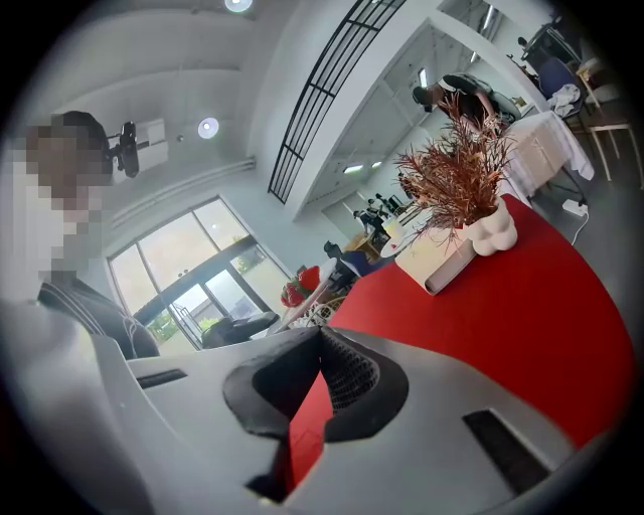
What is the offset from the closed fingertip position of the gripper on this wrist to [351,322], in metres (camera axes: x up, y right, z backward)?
(-0.171, 0.102, -0.365)

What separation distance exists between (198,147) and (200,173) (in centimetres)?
69.5

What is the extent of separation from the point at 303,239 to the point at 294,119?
294.6 cm

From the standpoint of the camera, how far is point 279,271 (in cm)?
374.1

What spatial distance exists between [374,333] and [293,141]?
4.009 meters

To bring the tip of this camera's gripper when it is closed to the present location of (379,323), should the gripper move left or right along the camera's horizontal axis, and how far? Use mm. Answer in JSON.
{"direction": "right", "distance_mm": 153}

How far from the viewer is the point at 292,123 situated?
8.986 feet

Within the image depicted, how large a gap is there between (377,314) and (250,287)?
346.4 cm

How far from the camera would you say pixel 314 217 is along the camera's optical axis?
15.096ft

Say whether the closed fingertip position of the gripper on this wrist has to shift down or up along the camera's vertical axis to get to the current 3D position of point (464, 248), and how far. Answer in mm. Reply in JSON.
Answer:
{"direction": "up", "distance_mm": 64}

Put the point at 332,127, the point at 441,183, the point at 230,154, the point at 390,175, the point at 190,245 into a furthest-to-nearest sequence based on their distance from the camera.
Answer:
1. the point at 390,175
2. the point at 230,154
3. the point at 190,245
4. the point at 332,127
5. the point at 441,183

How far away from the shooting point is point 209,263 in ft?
9.998

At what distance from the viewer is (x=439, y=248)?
0.307 metres

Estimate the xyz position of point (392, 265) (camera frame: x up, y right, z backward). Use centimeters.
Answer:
(-4.2, 28.2, -57.8)

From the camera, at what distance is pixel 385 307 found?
1.282ft

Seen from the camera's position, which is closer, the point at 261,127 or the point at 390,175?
the point at 261,127

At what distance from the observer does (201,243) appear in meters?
3.133

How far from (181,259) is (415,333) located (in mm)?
4265

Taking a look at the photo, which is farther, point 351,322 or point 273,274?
point 273,274

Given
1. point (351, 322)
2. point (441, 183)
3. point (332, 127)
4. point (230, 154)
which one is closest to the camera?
point (441, 183)

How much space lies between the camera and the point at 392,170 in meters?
4.888

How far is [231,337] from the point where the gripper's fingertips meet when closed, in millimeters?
206

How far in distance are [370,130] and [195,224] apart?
4962mm

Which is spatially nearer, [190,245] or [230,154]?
[190,245]

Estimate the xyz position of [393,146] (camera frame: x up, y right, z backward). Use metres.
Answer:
(3.809, 2.504, -4.397)

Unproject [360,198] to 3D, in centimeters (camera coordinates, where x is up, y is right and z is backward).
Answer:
(222.2, 151.0, -574.2)

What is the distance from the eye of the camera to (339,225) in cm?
497.4
